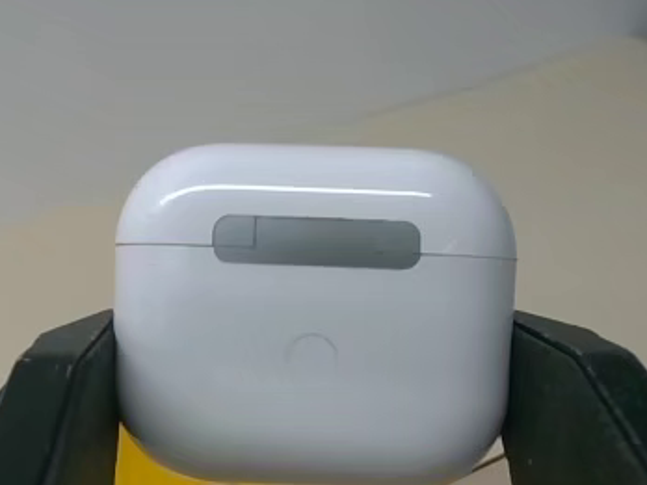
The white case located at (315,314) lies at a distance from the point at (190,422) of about 20 millimetres.
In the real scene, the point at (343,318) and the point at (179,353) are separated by 20 millimetres, point to point.
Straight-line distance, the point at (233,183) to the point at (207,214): 5 millimetres.
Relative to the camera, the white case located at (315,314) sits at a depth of 87 millimetres.
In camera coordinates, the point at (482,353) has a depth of 89 millimetres.
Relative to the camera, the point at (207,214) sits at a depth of 88 millimetres.
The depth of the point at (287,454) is 87 millimetres.
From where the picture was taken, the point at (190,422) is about 86 millimetres away.
